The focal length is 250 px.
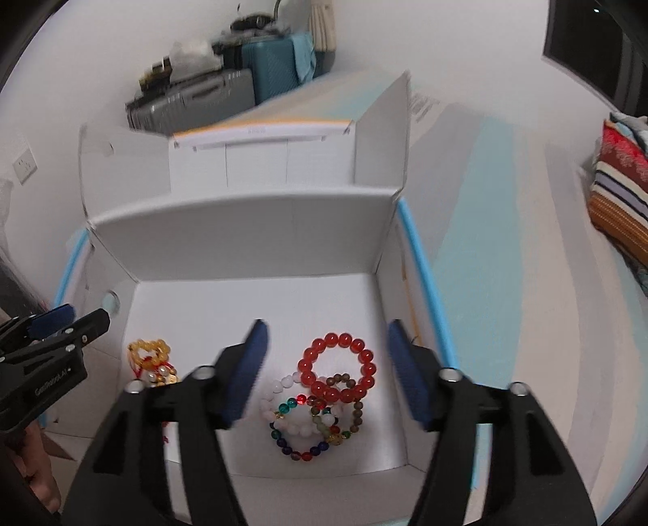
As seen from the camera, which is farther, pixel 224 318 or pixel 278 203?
pixel 224 318

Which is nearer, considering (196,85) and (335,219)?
(335,219)

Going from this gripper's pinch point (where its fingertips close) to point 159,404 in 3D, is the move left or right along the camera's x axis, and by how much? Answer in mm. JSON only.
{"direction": "left", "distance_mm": 58}

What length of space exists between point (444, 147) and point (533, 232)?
1.111ft

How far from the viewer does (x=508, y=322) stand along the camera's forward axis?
26.0 centimetres

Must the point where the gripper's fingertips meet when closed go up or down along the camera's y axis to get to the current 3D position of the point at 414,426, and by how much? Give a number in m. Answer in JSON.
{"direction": "down", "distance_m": 0.102}

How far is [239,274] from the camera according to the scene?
0.276 m

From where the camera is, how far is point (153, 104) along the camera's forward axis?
1.593ft

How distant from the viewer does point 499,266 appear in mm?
322

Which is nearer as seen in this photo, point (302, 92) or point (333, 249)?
point (333, 249)

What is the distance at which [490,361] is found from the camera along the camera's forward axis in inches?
8.99

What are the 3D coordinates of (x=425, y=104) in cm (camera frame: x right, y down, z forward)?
(36.2, -61.2, 76.4)

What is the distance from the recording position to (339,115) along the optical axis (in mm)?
660

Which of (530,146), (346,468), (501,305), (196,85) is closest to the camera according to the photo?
(346,468)

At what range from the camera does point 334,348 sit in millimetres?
241

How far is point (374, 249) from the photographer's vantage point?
0.259m

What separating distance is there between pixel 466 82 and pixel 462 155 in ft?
1.903

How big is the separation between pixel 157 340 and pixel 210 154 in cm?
31.5

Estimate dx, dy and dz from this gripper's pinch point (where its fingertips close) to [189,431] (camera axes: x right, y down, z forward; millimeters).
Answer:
(-39, 8, -82)

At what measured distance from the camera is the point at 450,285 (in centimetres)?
29.5

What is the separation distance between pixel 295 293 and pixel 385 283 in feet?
0.330

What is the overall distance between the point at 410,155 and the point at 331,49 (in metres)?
0.870

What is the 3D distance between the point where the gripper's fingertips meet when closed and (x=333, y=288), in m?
0.154

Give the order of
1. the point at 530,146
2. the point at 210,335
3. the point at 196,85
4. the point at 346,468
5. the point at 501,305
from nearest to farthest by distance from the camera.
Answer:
the point at 346,468 → the point at 210,335 → the point at 501,305 → the point at 196,85 → the point at 530,146

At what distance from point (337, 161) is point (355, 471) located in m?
0.433

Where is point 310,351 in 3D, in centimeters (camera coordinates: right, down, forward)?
(-1.9, 8.3, 22.5)

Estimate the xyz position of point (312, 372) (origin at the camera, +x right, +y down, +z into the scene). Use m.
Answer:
(-0.016, 0.098, 0.210)
